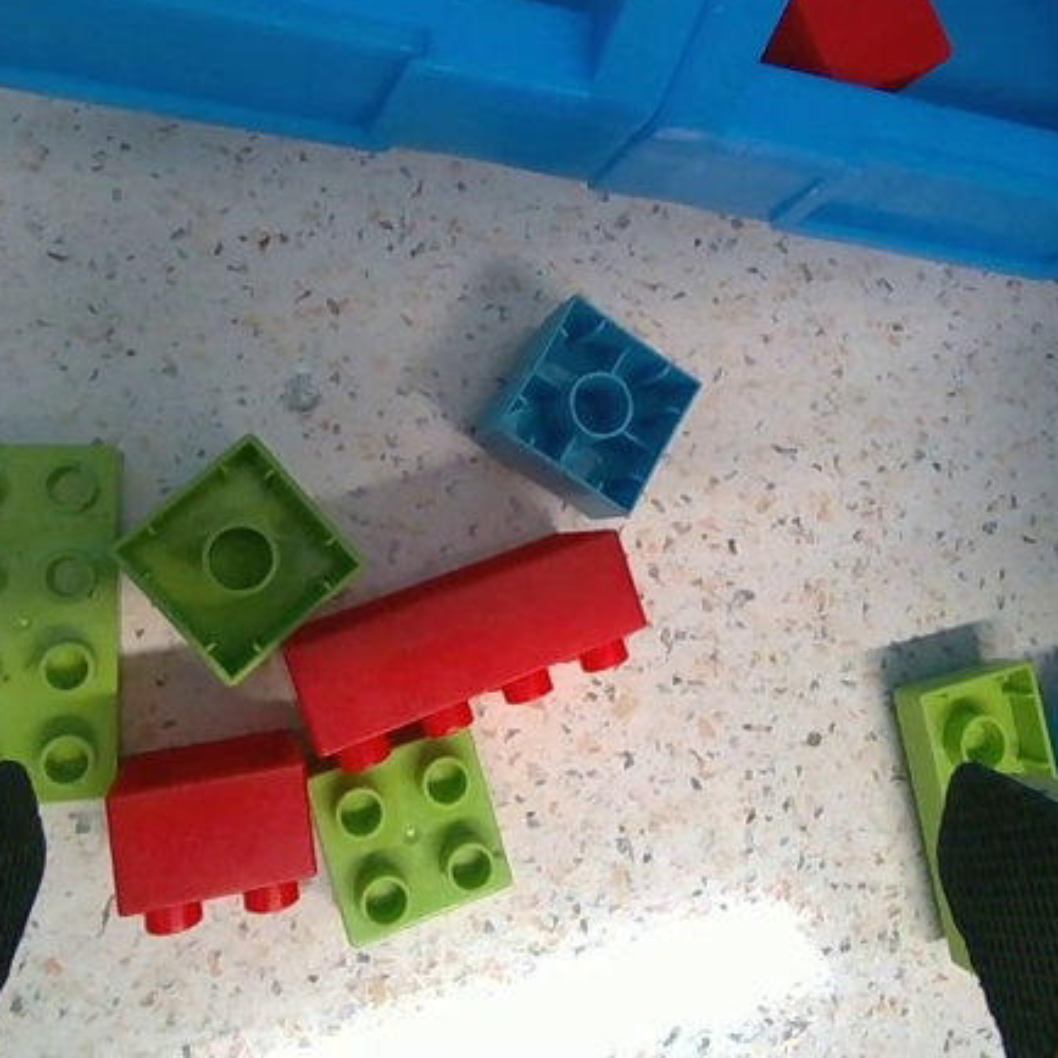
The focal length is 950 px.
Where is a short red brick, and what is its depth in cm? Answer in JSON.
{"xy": [210, 827], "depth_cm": 15.1}
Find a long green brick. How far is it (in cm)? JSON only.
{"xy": [23, 615], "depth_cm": 16.6}
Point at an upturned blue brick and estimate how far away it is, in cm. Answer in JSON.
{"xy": [588, 403], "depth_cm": 19.4}
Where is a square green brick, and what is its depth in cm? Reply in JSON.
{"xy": [413, 834], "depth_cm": 17.1}
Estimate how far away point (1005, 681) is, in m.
0.221
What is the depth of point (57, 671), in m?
0.167
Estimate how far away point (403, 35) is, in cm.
14.6
